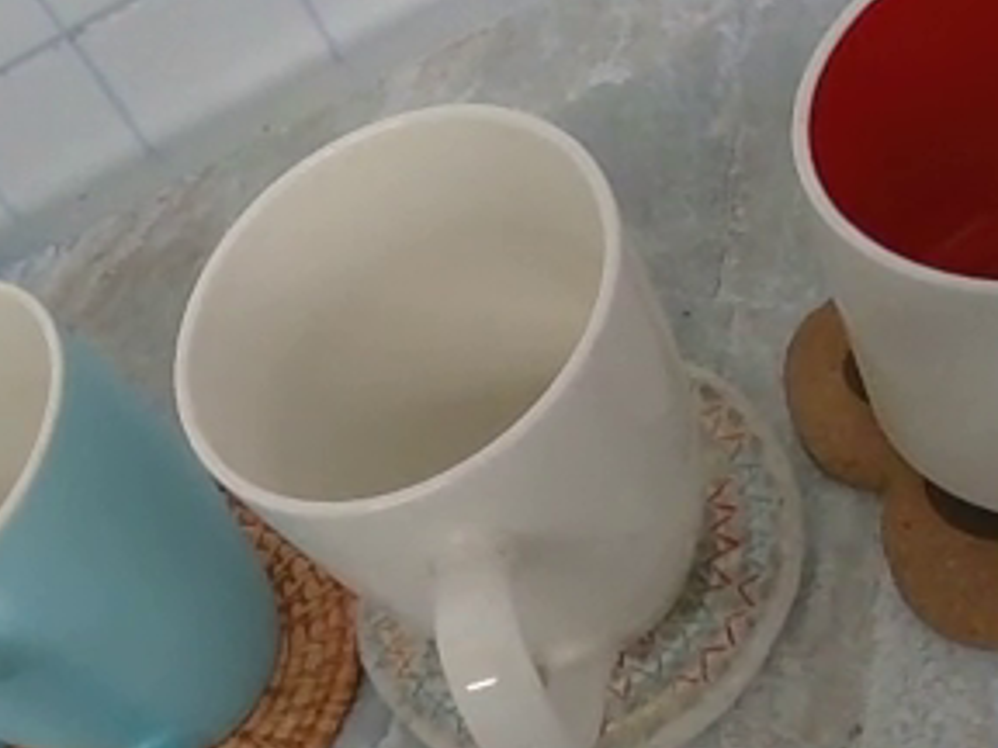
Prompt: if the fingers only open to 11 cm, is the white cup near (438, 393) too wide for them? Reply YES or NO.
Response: NO

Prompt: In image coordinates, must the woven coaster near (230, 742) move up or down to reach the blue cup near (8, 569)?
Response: up

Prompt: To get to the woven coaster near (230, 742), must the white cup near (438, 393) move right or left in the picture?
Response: left

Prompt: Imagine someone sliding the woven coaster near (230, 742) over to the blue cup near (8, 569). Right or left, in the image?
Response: left

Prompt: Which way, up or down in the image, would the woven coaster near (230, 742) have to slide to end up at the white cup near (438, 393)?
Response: up

